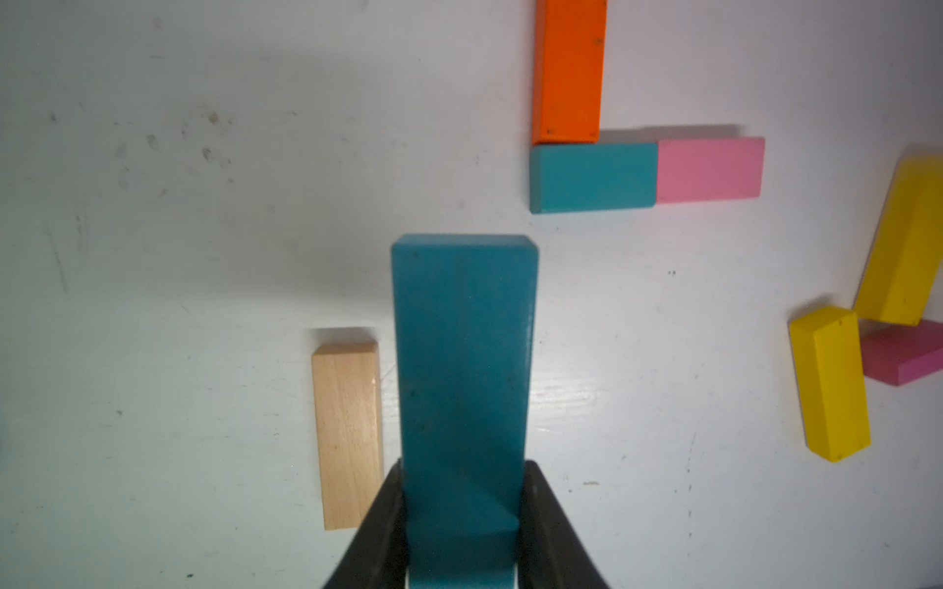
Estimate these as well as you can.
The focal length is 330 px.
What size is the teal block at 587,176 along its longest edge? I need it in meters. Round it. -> 0.06
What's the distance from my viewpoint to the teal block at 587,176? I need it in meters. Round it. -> 0.16
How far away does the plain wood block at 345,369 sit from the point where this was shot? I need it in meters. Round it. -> 0.16
